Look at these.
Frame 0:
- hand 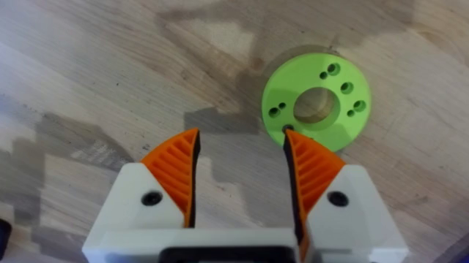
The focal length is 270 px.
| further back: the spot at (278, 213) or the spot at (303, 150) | the spot at (278, 213) |
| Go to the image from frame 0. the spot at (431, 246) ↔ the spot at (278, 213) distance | 0.170 m |
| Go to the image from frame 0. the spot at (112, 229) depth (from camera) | 0.100 m |
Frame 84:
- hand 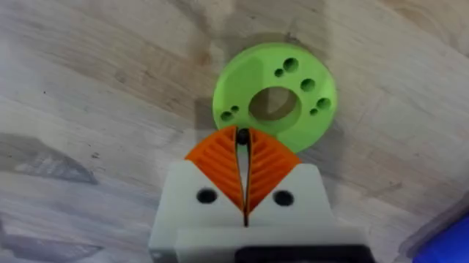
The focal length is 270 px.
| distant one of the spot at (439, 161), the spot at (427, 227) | the spot at (427, 227) |
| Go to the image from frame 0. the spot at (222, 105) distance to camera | 0.241 m |
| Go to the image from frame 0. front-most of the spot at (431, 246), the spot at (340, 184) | the spot at (340, 184) |
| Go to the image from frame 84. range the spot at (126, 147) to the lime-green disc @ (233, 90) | 0.113 m |
